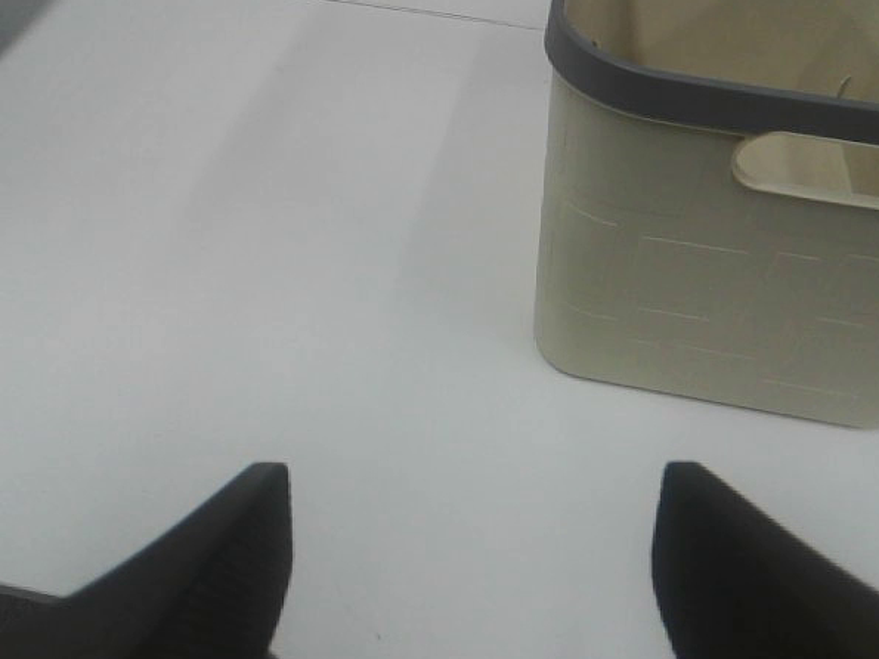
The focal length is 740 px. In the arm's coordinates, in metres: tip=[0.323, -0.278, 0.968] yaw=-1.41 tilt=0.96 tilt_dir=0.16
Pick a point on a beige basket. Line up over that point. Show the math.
Beige basket: pixel (739, 275)
Going straight down, the gripper lands: below the image
Error right in the image ≈ 0.118 m
Error up in the image ≈ 0.151 m
Image right, in the arm's axes = (cos(yaw), sin(yaw)) = (cos(-1.41), sin(-1.41)) = (0.160, -0.987)
Image up, in the arm's axes = (-sin(yaw), cos(yaw)) = (0.987, 0.160)
Move = error right * image right + error up * image up = 0.118 * (0.160, -0.987) + 0.151 * (0.987, 0.160) = (0.168, -0.092) m
Goal = tip + move = (0.323, -0.278) + (0.168, -0.092) = (0.491, -0.370) m
Length of the move = sqrt(0.168^2 + (-0.092)^2) = 0.192 m
Already lined up (within 0.02 m)? 0.192 >= 0.02, so no
